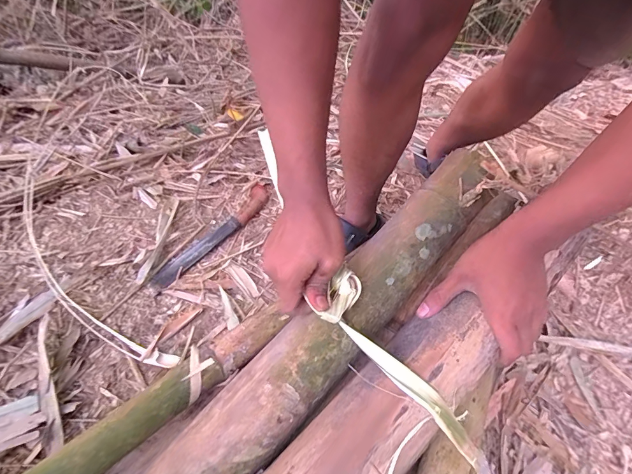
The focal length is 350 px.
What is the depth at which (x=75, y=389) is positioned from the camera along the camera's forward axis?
558mm

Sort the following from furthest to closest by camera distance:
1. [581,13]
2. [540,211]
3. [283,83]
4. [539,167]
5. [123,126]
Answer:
[123,126]
[539,167]
[581,13]
[540,211]
[283,83]

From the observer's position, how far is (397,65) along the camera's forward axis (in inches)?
15.65

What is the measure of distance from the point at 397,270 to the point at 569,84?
1.219ft

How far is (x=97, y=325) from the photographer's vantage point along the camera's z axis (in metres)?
0.618

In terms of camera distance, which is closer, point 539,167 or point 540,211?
point 540,211

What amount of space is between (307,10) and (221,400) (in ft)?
1.159

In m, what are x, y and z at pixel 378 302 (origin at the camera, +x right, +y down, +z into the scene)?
(0.069, 0.073, 0.391)

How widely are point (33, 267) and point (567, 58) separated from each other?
934 millimetres

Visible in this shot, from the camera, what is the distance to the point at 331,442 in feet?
0.996

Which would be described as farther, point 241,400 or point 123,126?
point 123,126

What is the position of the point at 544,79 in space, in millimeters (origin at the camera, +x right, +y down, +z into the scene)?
(317, -218, 492)

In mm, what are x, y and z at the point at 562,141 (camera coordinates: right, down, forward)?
(788, -307, 1135)

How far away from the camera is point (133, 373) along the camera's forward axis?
581 mm

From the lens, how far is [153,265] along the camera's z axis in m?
0.686

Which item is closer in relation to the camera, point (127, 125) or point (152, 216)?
point (152, 216)

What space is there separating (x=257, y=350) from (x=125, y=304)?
0.369 m

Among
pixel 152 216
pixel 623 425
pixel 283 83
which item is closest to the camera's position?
pixel 283 83

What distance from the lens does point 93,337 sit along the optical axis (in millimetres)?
608

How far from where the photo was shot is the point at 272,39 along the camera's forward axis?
0.921 feet

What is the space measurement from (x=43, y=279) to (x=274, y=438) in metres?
0.585

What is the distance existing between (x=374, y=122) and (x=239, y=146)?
616 millimetres

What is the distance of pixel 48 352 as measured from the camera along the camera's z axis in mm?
579
